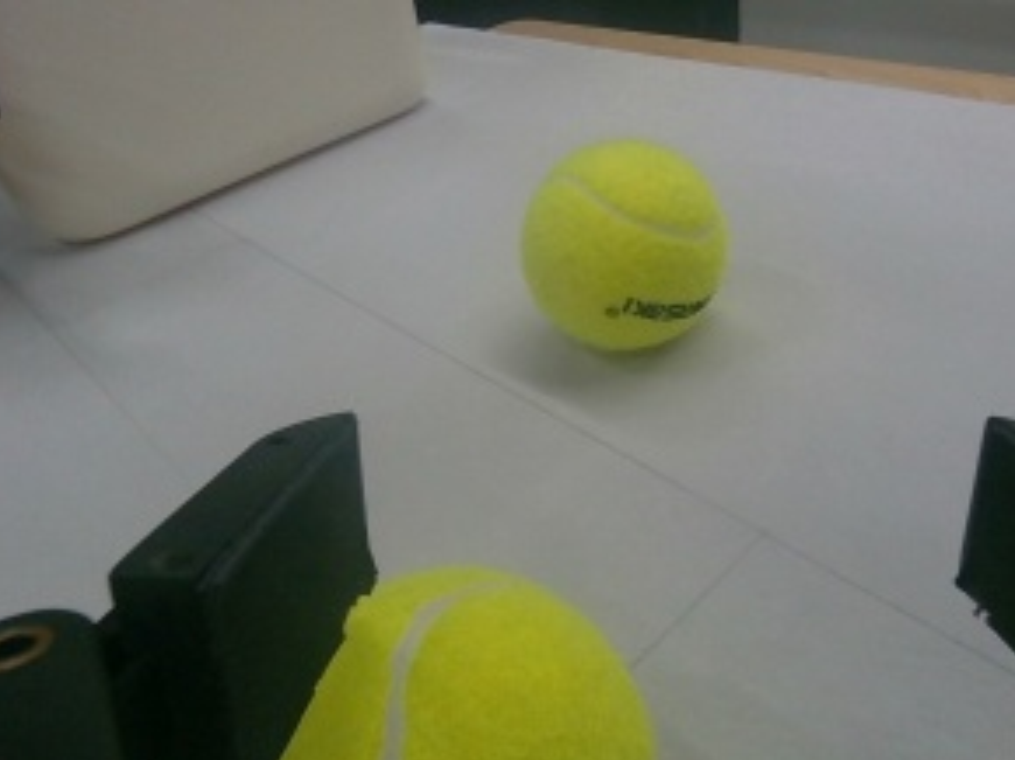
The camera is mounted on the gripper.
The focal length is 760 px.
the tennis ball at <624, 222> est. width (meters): 0.062
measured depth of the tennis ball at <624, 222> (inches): 8.5
